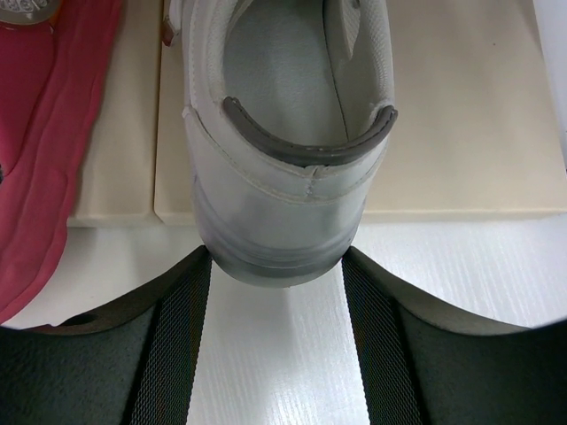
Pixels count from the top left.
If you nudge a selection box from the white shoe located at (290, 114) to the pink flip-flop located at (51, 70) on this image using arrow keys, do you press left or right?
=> Left.
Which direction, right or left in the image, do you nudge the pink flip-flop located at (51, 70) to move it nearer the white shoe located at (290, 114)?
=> Right.
